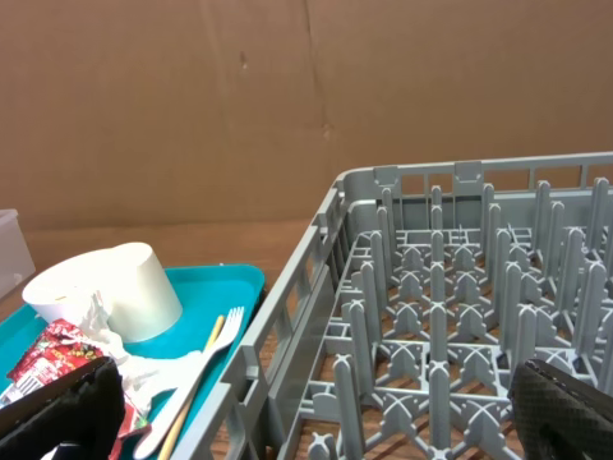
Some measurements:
Between the spot at x=390, y=130 and the spot at x=399, y=252, the more distant from the lens is the spot at x=390, y=130.
Relative to the camera, the spot at x=482, y=92 sits at a depth of 20.6 inches.
In this image, the depth of the spot at x=516, y=90 is roughly 20.2 inches.
The image puts the spot at x=305, y=127 at a depth of 23.3 inches.
In the real scene, the spot at x=482, y=92 and the spot at x=390, y=130 are separated by 4.9 inches, point to point.
